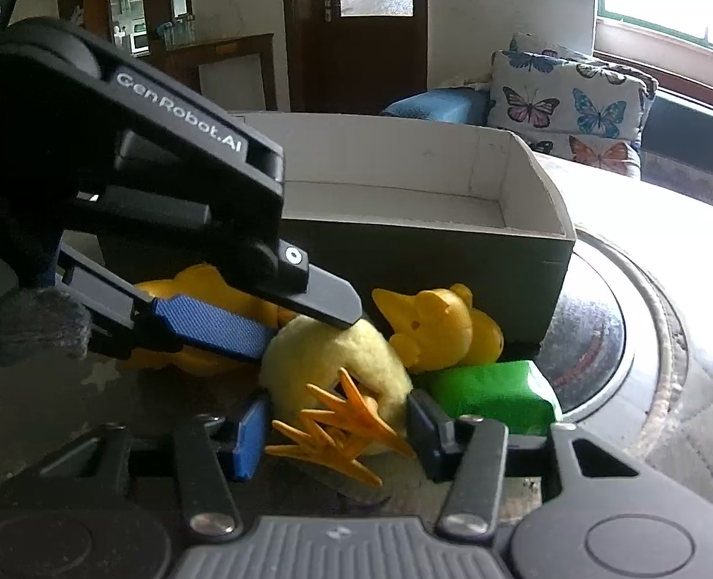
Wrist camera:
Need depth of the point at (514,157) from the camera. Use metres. The depth is 0.335 m.
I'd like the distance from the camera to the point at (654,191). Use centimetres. Looks like 43.7 cm.
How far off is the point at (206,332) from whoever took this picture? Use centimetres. It's 16.3 cm away.
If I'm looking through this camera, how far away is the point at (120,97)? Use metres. About 0.073 m.
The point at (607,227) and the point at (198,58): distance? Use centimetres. About 217.7 cm apart.
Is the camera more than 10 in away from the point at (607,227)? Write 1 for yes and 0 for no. 1
